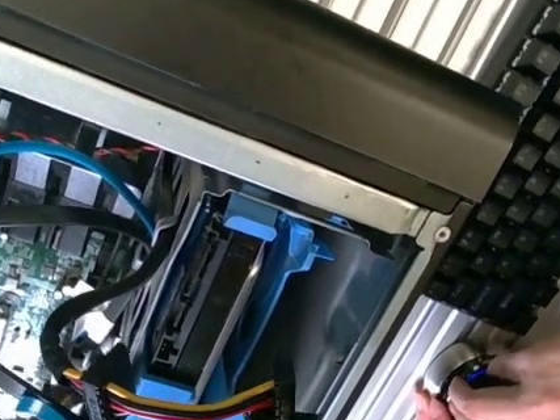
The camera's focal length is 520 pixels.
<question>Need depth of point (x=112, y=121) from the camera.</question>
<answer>About 13.1 cm.</answer>
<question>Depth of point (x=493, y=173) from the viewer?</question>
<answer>I'd estimate 15.4 cm.</answer>
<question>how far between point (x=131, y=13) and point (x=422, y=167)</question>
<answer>About 8.7 cm apart.</answer>
